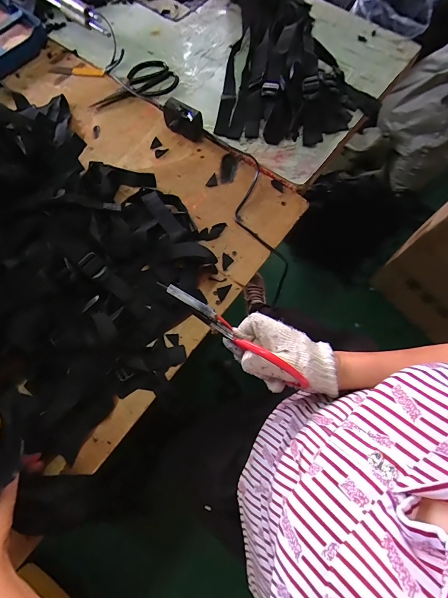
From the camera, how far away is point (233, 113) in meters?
0.565

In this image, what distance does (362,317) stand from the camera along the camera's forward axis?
1177 millimetres

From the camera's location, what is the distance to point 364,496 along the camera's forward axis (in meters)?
0.225

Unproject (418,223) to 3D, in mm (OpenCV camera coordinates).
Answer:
(777, -300, 1252)

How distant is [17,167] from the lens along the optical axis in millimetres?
431

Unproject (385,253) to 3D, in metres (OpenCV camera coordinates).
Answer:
(0.679, -0.192, 1.319)

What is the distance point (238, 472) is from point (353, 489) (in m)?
0.237

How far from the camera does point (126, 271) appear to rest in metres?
0.489

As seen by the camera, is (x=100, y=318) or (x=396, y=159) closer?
(x=100, y=318)

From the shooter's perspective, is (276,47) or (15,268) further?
(276,47)

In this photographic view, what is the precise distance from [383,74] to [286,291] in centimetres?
78.4

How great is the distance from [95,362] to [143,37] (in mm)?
674

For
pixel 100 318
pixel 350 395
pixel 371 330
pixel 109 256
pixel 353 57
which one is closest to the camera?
pixel 350 395

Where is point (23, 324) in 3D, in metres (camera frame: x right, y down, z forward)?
(-0.246, 0.031, 0.385)

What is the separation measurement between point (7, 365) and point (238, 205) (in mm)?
408

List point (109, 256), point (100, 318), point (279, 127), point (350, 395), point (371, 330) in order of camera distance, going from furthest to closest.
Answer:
point (371, 330) → point (279, 127) → point (109, 256) → point (100, 318) → point (350, 395)

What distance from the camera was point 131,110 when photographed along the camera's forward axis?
0.583 m

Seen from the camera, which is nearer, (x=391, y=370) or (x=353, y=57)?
(x=391, y=370)

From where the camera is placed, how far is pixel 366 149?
1.178 metres

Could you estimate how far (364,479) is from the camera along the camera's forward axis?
23.5 centimetres

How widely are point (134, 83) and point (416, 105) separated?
116.7cm

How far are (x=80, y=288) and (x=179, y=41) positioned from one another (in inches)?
22.57

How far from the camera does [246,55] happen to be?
0.613 m
